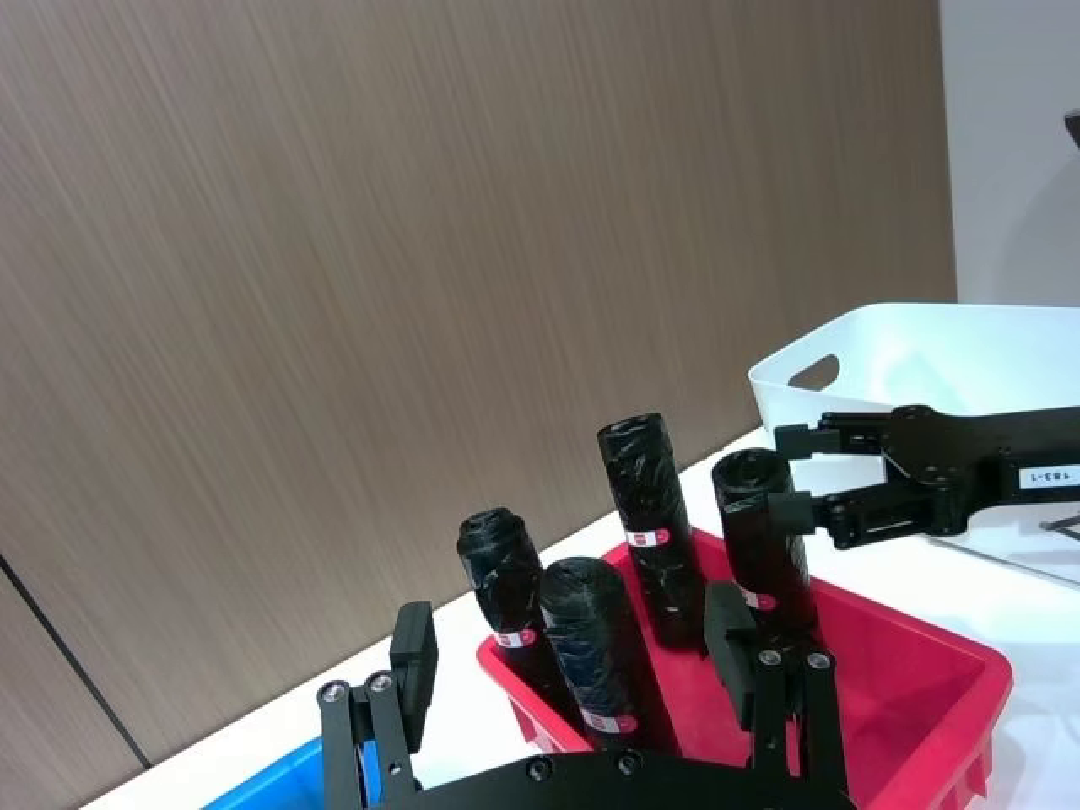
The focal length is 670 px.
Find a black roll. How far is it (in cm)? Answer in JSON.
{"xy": [591, 620], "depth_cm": 29.3}
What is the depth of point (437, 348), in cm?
56.4
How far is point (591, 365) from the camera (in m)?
0.634
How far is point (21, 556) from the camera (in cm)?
45.6
